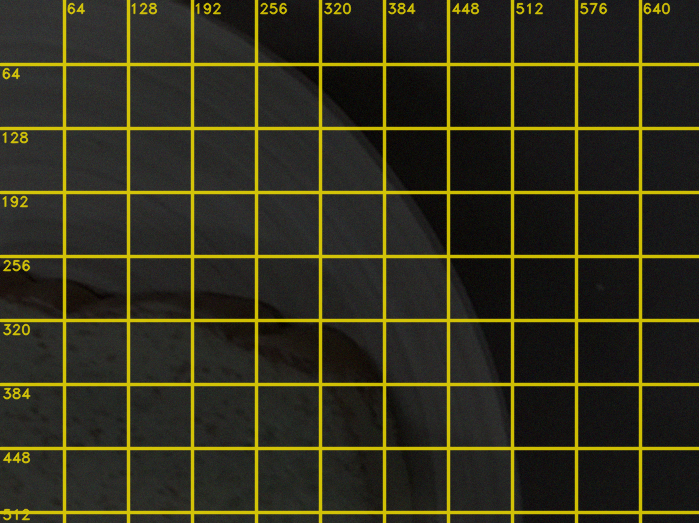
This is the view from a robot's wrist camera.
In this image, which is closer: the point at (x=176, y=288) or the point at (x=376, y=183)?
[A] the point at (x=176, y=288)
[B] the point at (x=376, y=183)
B
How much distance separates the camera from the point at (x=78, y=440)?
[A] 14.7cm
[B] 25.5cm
B
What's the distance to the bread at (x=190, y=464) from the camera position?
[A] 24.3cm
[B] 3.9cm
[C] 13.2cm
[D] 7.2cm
A
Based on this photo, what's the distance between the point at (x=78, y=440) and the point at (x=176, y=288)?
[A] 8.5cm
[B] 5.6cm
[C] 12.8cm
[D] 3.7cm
B
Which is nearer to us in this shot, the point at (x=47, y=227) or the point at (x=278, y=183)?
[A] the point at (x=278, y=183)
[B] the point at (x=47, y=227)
A
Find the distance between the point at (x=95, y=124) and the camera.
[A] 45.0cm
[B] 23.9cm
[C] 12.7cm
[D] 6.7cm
B
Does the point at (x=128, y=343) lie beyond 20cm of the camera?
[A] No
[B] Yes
B
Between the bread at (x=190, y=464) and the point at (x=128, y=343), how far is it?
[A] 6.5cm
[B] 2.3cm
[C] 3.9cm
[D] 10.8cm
C
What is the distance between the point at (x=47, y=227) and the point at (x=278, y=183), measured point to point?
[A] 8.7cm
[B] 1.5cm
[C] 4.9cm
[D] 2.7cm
A
